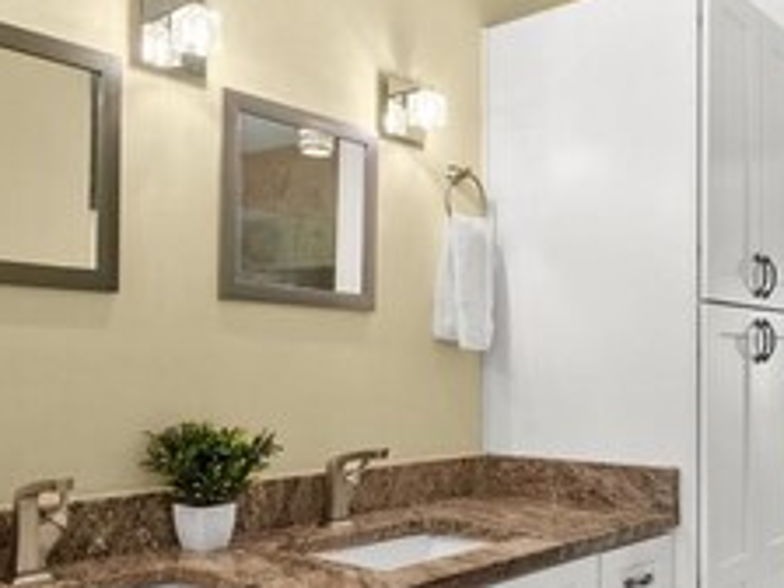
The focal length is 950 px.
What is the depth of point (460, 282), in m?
2.422
